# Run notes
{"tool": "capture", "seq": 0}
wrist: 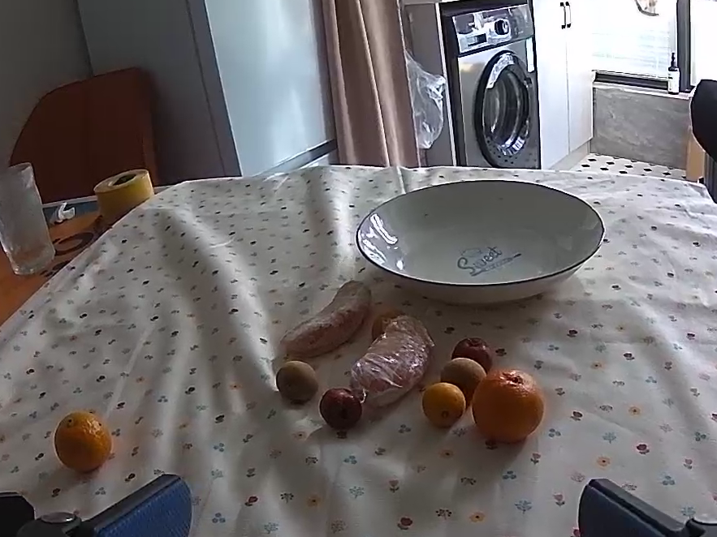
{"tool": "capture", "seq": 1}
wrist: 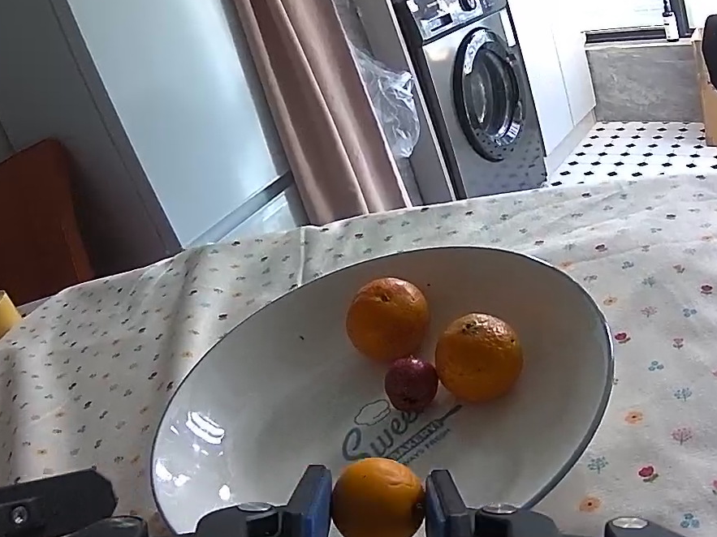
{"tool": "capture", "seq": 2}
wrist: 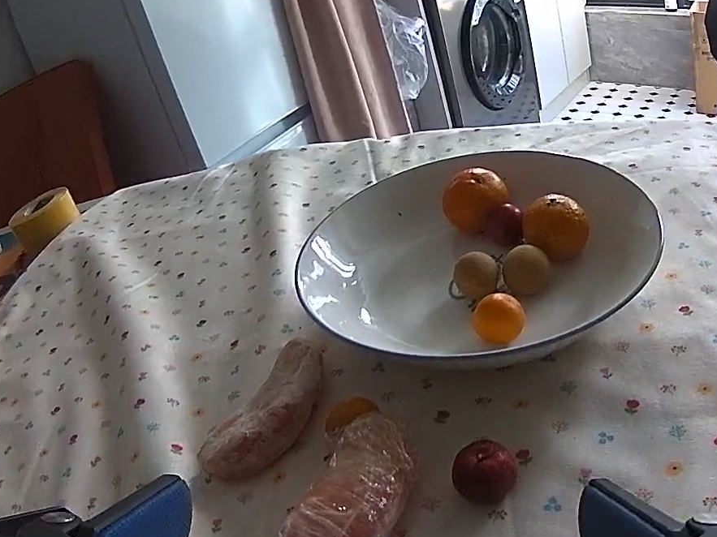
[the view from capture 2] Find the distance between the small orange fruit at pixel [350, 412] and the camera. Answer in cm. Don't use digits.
Twenty-eight centimetres.

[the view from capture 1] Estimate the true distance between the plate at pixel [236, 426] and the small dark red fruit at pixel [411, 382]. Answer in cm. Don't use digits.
Nine centimetres.

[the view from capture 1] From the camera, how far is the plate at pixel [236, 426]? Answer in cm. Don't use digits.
Twenty-nine centimetres.

